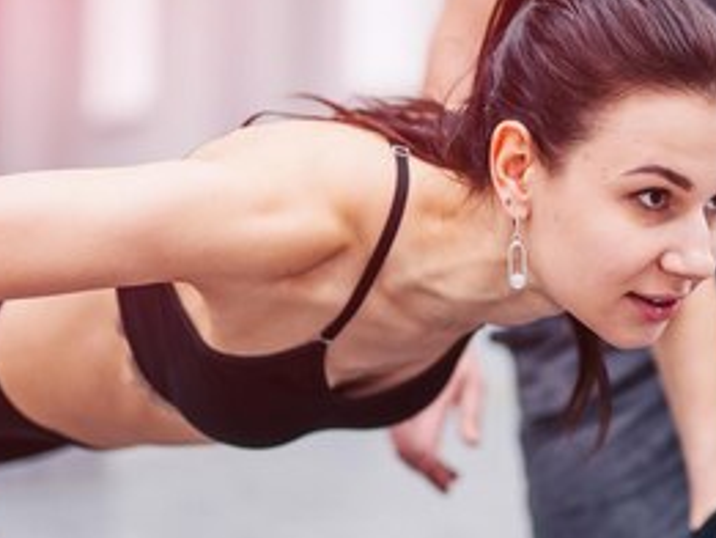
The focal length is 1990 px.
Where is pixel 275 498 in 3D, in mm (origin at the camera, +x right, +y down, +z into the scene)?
(-158, 441, 3829)

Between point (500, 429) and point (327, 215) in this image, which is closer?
point (327, 215)

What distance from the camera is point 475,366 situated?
1807mm

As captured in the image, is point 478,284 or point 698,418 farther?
point 698,418

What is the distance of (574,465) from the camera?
1926 millimetres

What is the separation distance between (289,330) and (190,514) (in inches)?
84.5

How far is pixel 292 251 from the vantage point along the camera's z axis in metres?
1.33

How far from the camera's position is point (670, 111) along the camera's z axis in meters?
1.24

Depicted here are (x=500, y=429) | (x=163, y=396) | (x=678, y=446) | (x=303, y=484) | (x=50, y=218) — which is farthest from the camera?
(x=500, y=429)

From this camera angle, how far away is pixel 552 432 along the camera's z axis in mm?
1938

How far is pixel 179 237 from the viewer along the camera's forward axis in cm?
126

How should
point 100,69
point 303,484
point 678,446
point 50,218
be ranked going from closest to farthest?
point 50,218, point 678,446, point 303,484, point 100,69

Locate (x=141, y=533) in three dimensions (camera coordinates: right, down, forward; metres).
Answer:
(-0.36, 0.44, 3.29)

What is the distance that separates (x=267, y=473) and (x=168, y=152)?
4438 millimetres

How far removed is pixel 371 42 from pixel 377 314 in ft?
19.2

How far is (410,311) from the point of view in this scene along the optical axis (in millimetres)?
1439

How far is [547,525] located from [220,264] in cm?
72

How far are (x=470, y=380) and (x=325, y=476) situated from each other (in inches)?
97.5

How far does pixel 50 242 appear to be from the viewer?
1.22 metres

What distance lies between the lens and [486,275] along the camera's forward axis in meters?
1.37

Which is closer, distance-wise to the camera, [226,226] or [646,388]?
[226,226]

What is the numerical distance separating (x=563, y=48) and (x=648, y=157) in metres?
0.10

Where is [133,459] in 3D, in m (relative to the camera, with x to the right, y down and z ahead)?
(-0.51, 0.44, 4.59)
